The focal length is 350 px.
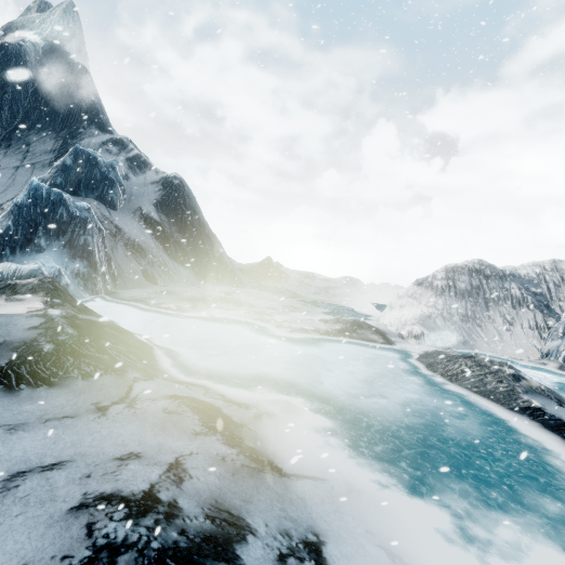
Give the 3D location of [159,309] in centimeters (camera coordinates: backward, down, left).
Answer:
(-1711, 137, 621)

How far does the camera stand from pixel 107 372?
703 centimetres

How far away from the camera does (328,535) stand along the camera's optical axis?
12.9ft

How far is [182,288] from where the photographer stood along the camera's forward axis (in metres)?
24.4

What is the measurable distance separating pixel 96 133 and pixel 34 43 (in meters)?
16.1

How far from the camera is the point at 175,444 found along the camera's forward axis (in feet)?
15.7

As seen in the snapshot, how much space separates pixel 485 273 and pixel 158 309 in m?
19.9

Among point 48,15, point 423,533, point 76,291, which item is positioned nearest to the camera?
point 423,533

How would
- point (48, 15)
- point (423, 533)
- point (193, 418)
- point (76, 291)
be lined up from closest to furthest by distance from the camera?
point (423, 533) < point (193, 418) < point (76, 291) < point (48, 15)

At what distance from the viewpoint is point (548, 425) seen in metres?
8.59

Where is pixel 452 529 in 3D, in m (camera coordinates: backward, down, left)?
(-4.70, 3.30, -2.26)

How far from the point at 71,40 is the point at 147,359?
179 feet

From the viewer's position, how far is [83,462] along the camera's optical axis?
13.3ft

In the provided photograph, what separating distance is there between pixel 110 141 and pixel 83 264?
23.4 metres

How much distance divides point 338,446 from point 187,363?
5.34 metres

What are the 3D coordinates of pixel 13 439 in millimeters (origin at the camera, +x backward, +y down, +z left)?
(-4431, 2117, 3606)

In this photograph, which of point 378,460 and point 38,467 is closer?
point 38,467

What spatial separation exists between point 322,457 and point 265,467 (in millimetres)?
1279

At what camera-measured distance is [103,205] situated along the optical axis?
89.8 feet

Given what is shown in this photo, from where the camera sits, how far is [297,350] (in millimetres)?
13704

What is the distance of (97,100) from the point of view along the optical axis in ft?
135

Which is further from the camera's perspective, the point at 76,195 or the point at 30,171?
the point at 30,171

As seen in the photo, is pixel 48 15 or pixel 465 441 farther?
pixel 48 15
